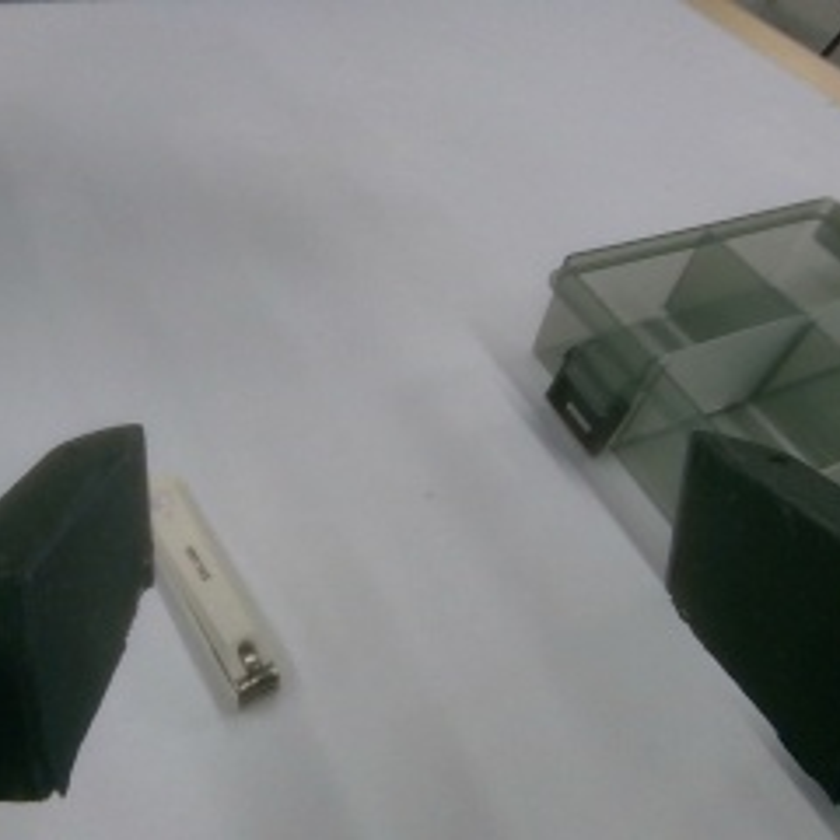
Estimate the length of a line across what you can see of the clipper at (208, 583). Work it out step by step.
Real size ≈ 1.9 cm
Edges: (170, 603), (235, 570)
Apparent size = sqrt((235 - 170)^2 + (603 - 570)^2) = 73 px
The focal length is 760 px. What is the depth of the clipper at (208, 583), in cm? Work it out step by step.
Distance from the camera = focal length * real size / apparent size = 760 * 1.9 / 73 = 19.8 cm
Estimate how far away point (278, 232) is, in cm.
30.3
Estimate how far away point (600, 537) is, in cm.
22.6
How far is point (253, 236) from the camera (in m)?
0.299
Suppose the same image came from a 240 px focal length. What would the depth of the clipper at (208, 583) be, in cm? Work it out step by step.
Distance from the camera = focal length * real size / apparent size = 240 * 1.9 / 73 = 6.2 cm
